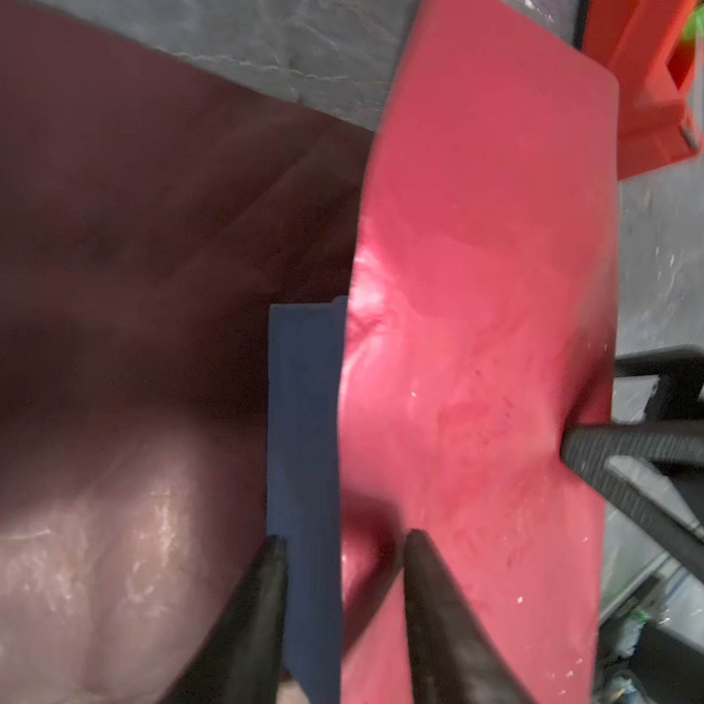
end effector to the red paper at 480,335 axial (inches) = 1.6
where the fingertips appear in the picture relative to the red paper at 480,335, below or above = below
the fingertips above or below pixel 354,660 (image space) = above
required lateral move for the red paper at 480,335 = right
